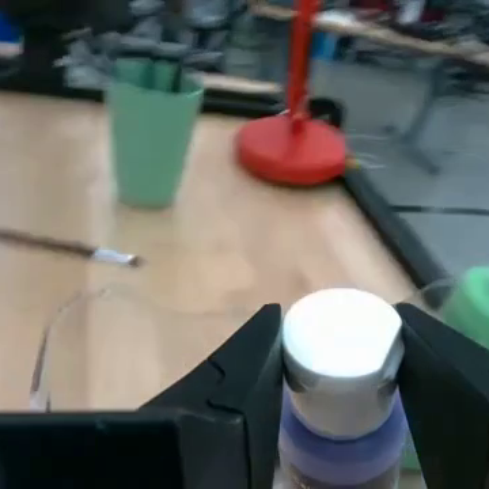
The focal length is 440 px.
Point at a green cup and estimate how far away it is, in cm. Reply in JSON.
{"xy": [152, 110], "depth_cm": 37.7}
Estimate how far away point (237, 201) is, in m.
0.494
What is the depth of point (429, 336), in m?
0.085
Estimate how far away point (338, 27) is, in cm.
208.9
